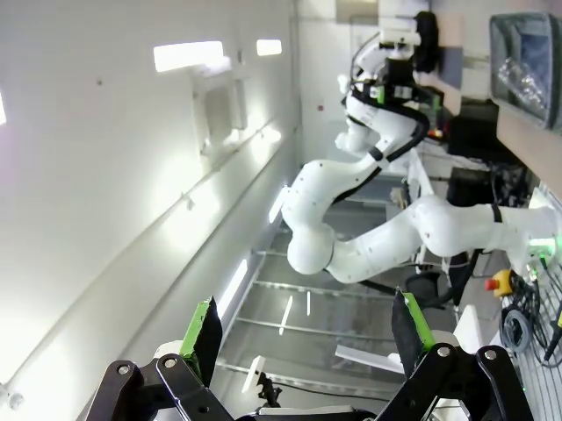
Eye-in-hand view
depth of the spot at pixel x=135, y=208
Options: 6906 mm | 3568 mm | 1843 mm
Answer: 1843 mm
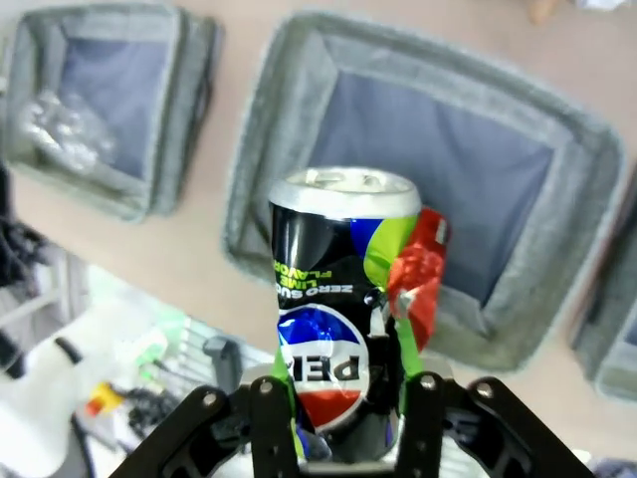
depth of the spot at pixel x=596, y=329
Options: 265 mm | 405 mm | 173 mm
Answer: 265 mm
